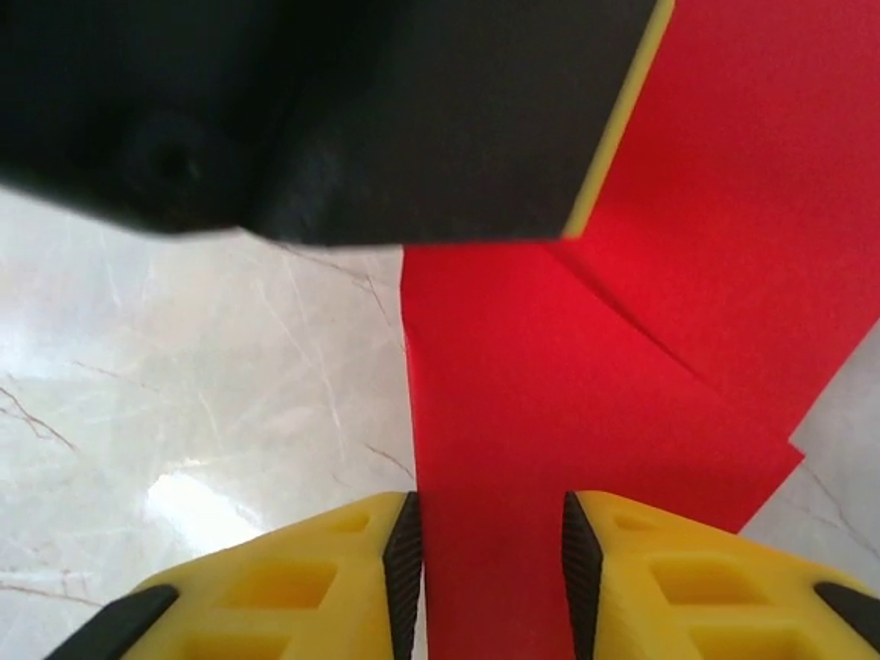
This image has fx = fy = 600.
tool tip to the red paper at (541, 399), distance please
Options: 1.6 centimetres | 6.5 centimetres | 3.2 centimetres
3.2 centimetres
